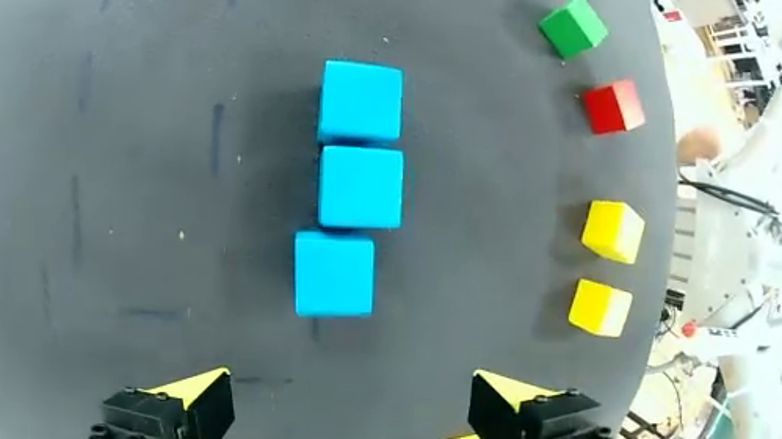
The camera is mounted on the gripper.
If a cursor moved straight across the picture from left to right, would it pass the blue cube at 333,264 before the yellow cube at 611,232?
Yes.

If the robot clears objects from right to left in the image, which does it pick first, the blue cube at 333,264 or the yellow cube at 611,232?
The yellow cube.

